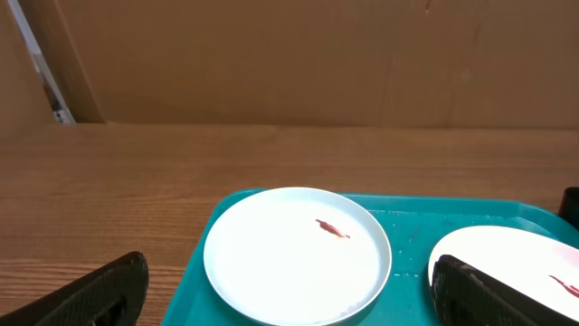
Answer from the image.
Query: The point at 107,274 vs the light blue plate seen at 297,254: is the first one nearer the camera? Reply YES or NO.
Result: YES
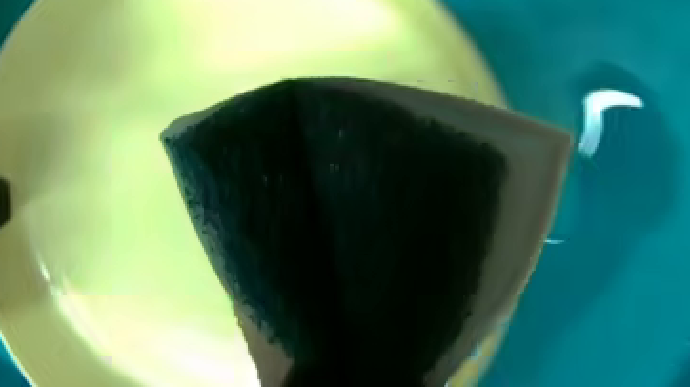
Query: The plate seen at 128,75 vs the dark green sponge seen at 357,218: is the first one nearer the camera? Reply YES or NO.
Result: NO
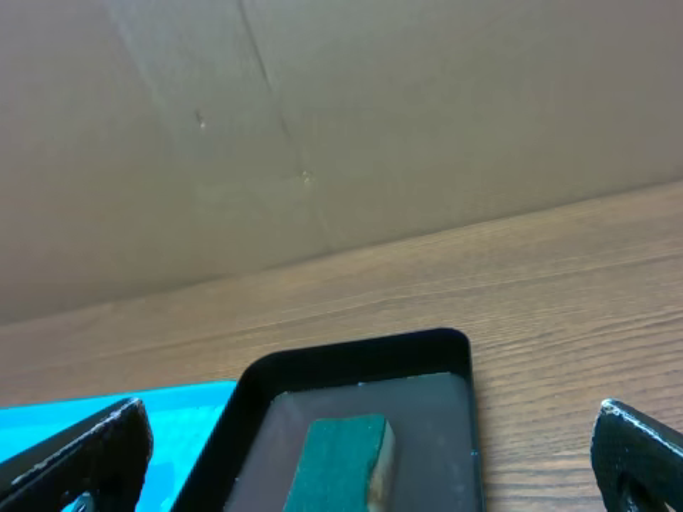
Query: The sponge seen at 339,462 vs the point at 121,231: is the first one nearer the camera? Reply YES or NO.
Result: YES
